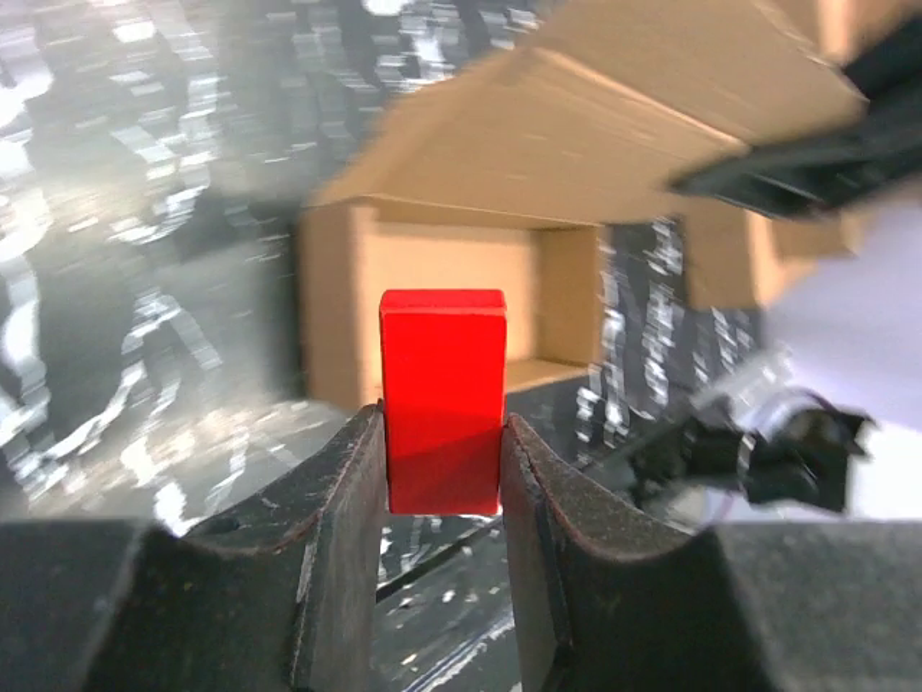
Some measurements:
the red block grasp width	0.027 m
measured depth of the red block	0.124 m
